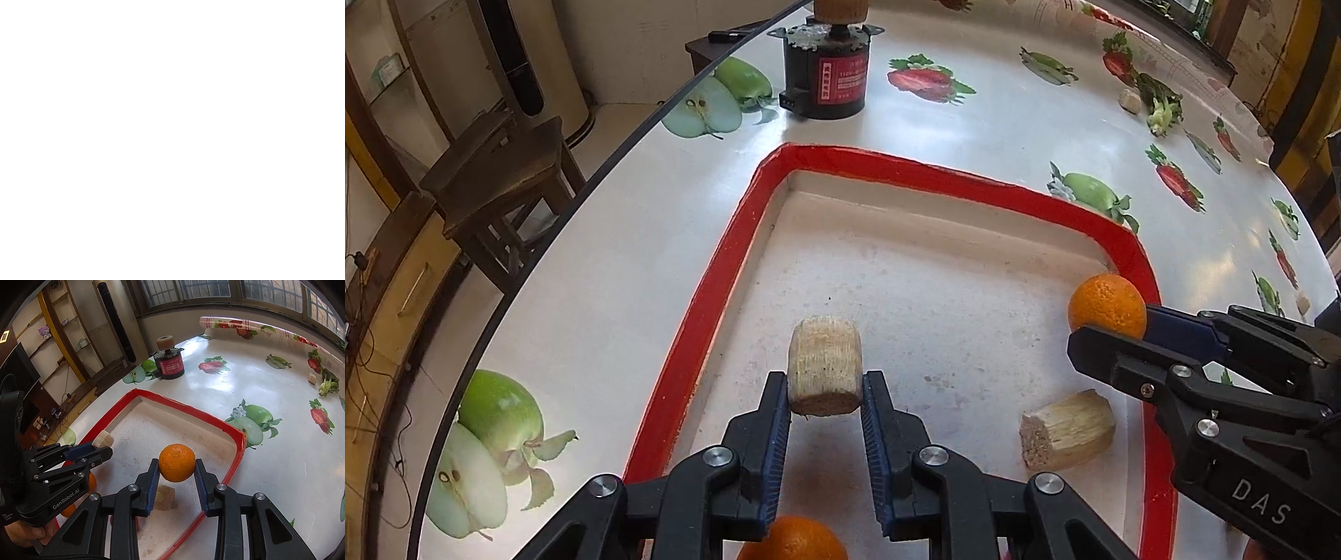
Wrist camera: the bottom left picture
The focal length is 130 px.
From the image, the width of the orange at 176,465 is estimated at 0.031 m.
